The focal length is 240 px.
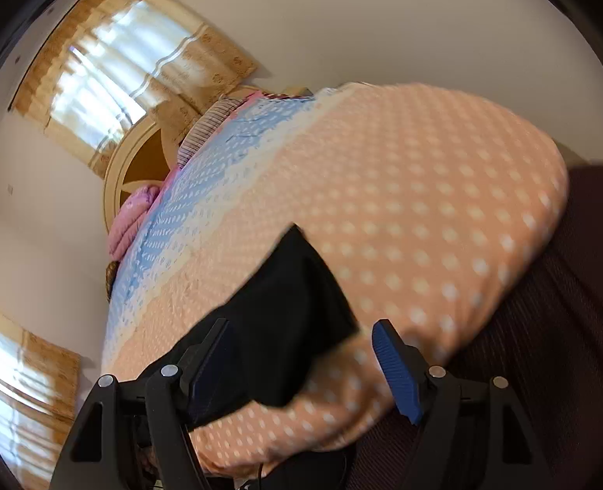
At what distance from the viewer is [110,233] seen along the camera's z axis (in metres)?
1.41

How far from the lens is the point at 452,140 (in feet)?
0.62

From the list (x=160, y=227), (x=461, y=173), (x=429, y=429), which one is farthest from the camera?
(x=160, y=227)

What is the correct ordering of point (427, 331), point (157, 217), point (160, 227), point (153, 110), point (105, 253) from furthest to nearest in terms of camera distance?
point (105, 253)
point (153, 110)
point (157, 217)
point (160, 227)
point (427, 331)

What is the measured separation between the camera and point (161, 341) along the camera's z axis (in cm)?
42.5

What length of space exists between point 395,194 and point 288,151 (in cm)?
30.3

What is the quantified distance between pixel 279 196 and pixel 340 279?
205mm

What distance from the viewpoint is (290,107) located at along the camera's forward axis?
69.8 centimetres

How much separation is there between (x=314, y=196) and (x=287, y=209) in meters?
0.05

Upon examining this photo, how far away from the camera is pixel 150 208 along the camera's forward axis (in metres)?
1.41

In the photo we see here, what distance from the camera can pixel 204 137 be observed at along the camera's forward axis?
139.6 centimetres

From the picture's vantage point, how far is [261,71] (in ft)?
5.11

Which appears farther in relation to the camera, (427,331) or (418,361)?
(427,331)

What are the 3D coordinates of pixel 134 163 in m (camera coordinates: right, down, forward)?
(-1.358, -0.687, 1.524)

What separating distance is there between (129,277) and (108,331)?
331 millimetres

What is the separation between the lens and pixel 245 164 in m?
0.61

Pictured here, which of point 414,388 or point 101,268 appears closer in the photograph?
point 414,388

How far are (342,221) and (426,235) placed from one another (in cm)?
8.9

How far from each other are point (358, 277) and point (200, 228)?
1.719ft

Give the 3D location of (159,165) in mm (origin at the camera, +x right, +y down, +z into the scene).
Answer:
(-1158, -666, 1634)

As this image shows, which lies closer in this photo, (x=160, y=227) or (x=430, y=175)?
(x=430, y=175)

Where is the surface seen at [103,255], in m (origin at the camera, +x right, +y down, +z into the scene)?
(-2.017, 0.072, 1.807)

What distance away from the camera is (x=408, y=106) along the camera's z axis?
26.2cm
